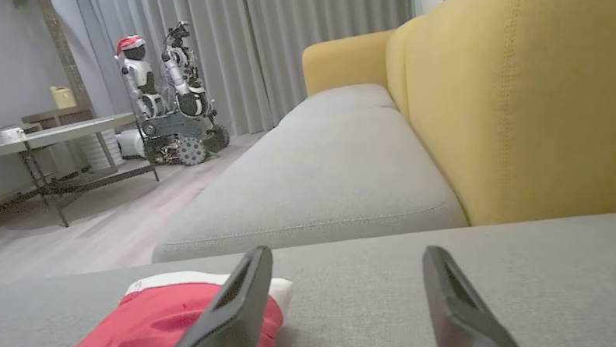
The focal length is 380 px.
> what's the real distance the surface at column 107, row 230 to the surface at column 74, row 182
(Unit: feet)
3.5
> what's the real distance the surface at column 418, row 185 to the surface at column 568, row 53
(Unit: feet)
1.0
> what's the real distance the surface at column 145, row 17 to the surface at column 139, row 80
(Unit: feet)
2.1
